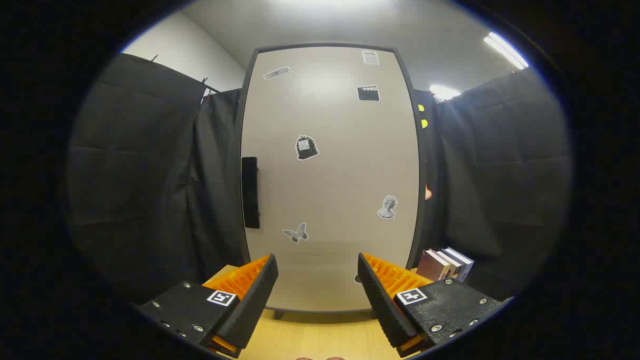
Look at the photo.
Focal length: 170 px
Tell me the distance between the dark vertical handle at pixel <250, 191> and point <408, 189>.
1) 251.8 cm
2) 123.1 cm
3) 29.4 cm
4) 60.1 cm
3
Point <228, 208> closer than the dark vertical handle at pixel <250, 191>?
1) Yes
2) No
2
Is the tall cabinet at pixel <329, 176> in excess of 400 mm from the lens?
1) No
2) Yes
1
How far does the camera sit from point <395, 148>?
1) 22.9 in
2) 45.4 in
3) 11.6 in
3
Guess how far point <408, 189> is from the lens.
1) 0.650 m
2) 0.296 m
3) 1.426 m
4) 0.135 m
2
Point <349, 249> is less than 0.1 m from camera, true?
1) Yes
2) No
2
